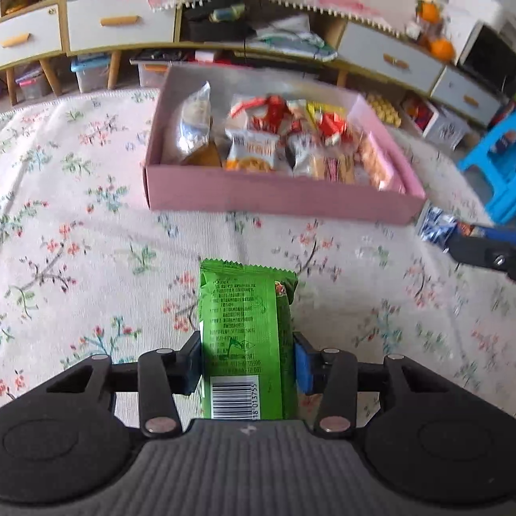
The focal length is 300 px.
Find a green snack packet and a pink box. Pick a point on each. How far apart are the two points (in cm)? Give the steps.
Green snack packet: pixel (246, 337), depth ≈ 12.5 cm
Pink box: pixel (282, 199), depth ≈ 22.5 cm
Difference in the image plane ≈ 8.9 cm
Depth difference = 22.5 − 12.5 = 10.0 cm
Straight-line distance = √(difference in the image plane² + depth difference²) = √(8.9² + 10.0²) = 13.4 cm
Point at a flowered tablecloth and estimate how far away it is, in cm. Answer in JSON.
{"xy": [51, 238], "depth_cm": 19.0}
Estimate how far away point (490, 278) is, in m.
0.267
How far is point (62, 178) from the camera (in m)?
0.219
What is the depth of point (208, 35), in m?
0.704
